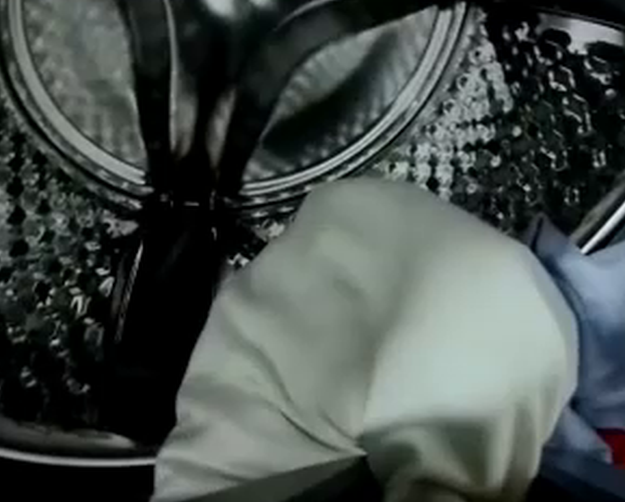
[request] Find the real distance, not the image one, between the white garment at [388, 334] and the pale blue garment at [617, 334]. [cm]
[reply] 7.6 cm
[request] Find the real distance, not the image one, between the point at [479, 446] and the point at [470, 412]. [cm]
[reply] 1.0 cm
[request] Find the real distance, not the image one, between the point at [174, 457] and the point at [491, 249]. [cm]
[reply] 12.1 cm
